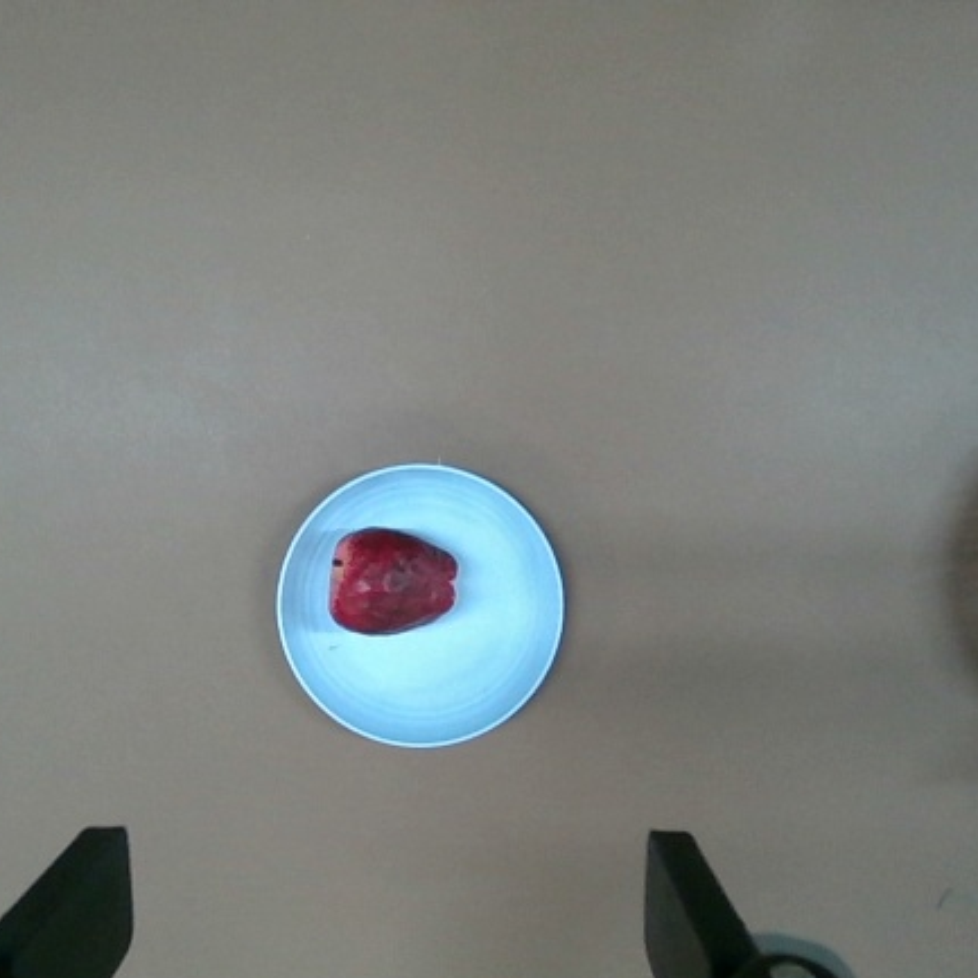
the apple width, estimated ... 82 mm
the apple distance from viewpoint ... 566 mm
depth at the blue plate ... 626 mm
